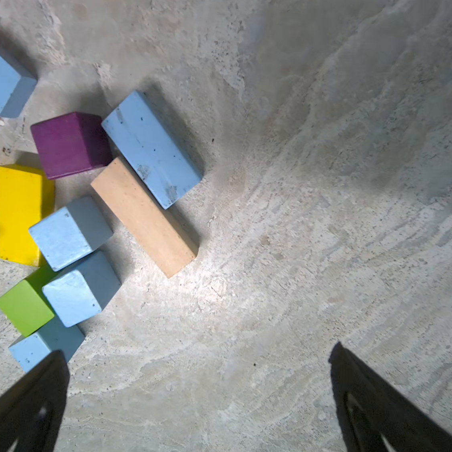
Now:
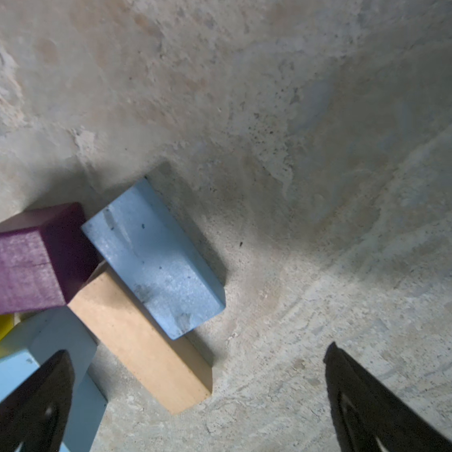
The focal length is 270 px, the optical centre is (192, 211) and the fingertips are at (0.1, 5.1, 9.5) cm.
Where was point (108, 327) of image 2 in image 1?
[120, 201]
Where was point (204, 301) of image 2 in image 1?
[186, 174]
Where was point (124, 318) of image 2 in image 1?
[131, 193]
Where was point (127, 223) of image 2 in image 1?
[131, 117]
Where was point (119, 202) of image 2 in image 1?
[125, 102]
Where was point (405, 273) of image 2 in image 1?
[336, 155]
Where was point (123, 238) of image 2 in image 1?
[128, 129]
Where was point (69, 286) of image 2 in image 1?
[94, 167]
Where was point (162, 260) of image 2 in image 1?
[155, 144]
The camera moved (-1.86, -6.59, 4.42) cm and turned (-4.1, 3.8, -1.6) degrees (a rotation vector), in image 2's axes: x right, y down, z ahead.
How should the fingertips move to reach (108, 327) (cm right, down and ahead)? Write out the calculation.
Match in image 1: (120, 201)
Lens distortion: small
Corrected for the turn = (120, 201) rotated by (4.1, -3.8, 1.6) degrees = (101, 179)
Parallax in y = 179 - 327 = -148 px
Pixels from centre = 179 - 211 = -32 px
Depth = (focal length * move down - pixels from centre * move ahead) / parallax = (270 * (-6.59) - (-32) * 4.42) / (-148) = (-1779.3 - (-141.44)) / (-148) = -1637.86 / (-148) = 11.1 cm
Right of the camera ~ -3.5 cm
Down from the camera ~ 4.5 cm
Offset = (right, down, depth) - fingertips = (-3.5, 4.5, 11.1) - (0.1, 5.1, 9.5) = (-3.6, -0.6, 1.6) cm
Would the fingertips close on that exact spot? no
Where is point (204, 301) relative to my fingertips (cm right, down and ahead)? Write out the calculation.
Match in image 1: (186, 174)
Lens distortion: small
Corrected for the turn = (186, 174) rotated by (4.1, -3.8, 1.6) degrees = (169, 154)
Parallax in y = 154 - 301 = -147 px
Pixels from centre = 154 - 211 = -57 px
Depth = (focal length * move down - pixels from centre * move ahead) / parallax = (270 * (-6.59) - (-57) * 4.42) / (-147) = (-1779.3 - (-251.94)) / (-147) = -1527.36 / (-147) = 10.4 cm
Right of the camera ~ 0.5 cm
Down from the camera ~ 3.3 cm
Offset = (right, down, depth) - fingertips = (0.5, 3.3, 10.4) - (0.1, 5.1, 9.5) = (0.4, -1.8, 0.9) cm
Would the fingertips close on that exact spot? no
